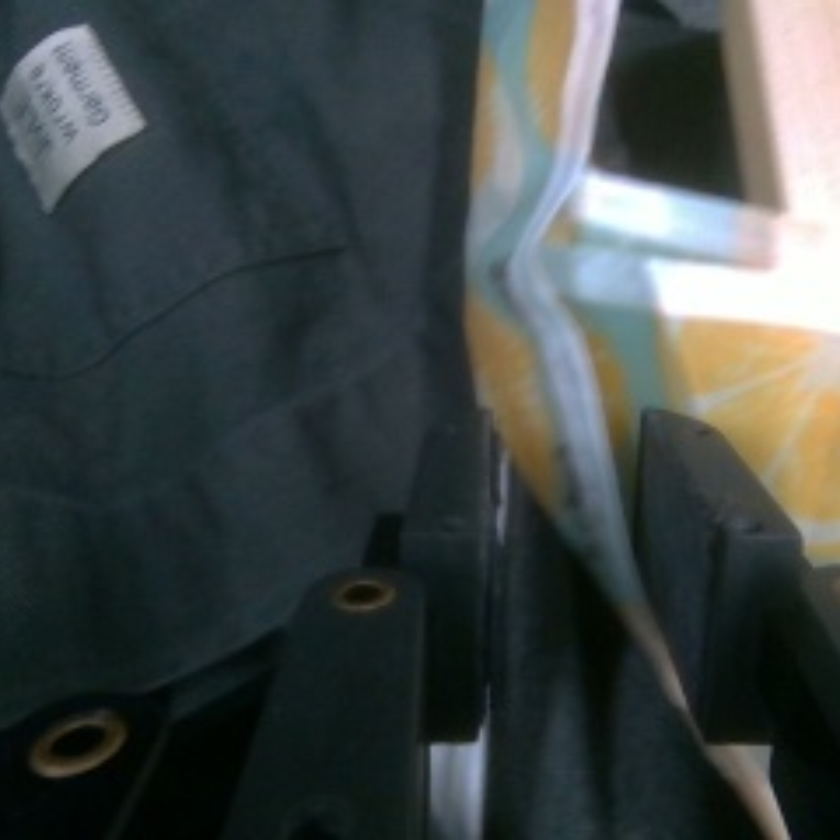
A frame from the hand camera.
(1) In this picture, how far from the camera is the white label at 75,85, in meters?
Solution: 0.16 meters.
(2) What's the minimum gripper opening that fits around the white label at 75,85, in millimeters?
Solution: 25 millimeters.
